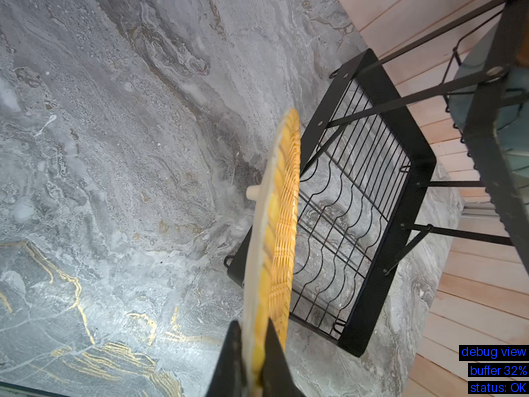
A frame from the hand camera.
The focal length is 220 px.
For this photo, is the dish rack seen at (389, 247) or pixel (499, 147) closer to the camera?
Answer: Pixel (499, 147)
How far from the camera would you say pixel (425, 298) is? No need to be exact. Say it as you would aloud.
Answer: Six hundred twenty millimetres
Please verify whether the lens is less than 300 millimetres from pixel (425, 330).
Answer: No
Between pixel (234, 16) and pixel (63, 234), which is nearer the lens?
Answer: Pixel (63, 234)
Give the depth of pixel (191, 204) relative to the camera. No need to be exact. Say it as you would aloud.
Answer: Three hundred five millimetres
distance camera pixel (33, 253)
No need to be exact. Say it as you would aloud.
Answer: Two hundred twenty-one millimetres
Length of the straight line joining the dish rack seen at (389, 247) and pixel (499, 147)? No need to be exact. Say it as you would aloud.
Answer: Three hundred twenty-two millimetres
